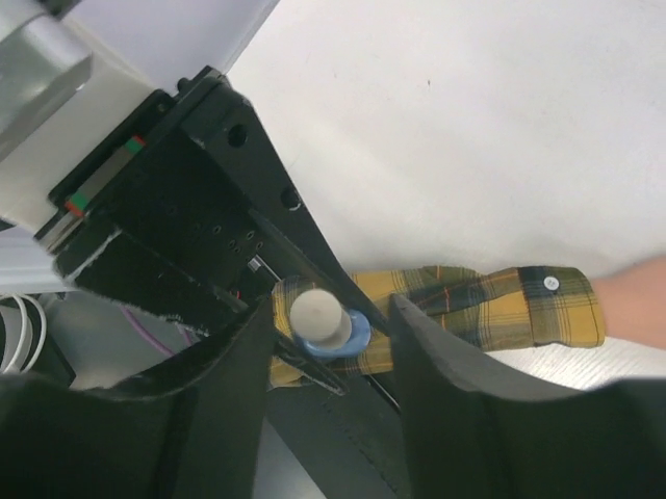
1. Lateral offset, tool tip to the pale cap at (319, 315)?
left by 0.4 cm
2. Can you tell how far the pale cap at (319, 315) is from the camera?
about 16.2 cm
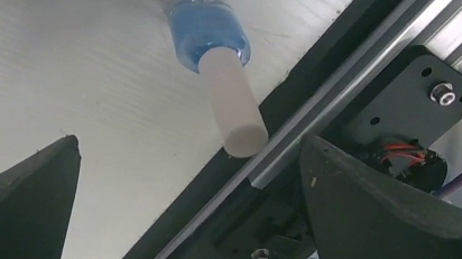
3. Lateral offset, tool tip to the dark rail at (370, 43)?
right by 10.0 cm
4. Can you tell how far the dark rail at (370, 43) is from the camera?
about 24.3 cm
